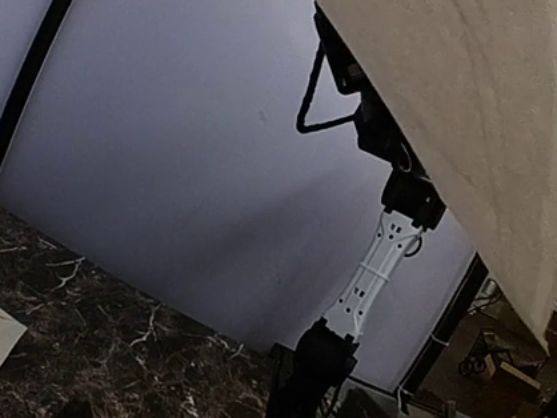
Need the farther of the spot at (340, 61) and the spot at (277, 301) from the camera. -> the spot at (277, 301)
When you look at this photo, can you tell me which of the two, the spot at (63, 109) or the spot at (172, 380), is positioned farther away from the camera that took it? -> the spot at (63, 109)
how far away is the spot at (40, 238) from the camera in this shot
Answer in centimeters. -> 78.6 cm
i need the depth for the spot at (213, 181)
Answer in centimeters. -> 87.0 cm
How far into the scene is the spot at (161, 281), counting from the camera? Answer in centimeters. -> 89.6 cm
Please estimate how far the spot at (213, 181) lies from the spot at (340, 61). Answer in centimeters. -> 60.3 cm
The spot at (277, 301) from the spot at (63, 109), distance? Answer in centimeters. -> 59.6 cm
